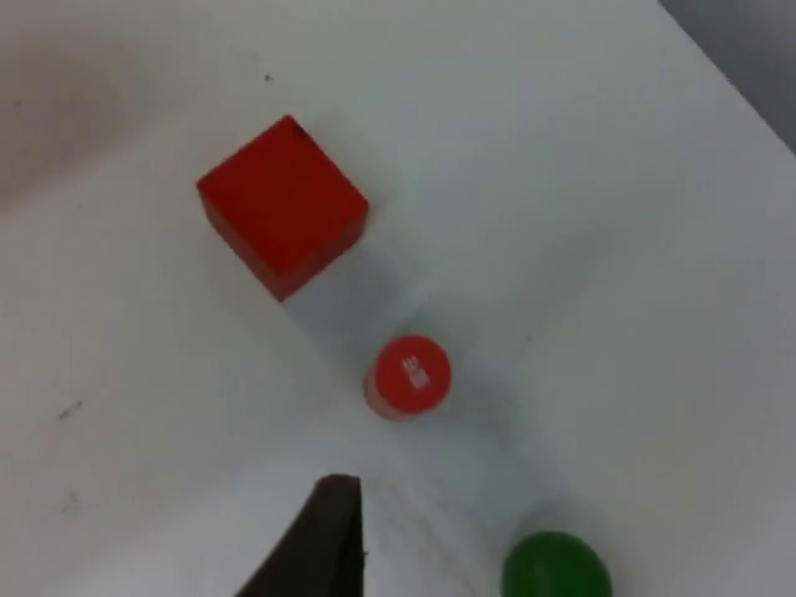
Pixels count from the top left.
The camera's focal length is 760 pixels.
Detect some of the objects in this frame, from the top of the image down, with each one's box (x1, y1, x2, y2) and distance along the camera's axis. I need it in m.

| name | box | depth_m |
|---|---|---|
| red cube | [198, 116, 368, 301] | 0.300 |
| red cylinder | [364, 336, 451, 420] | 0.281 |
| green ball | [501, 531, 612, 597] | 0.298 |

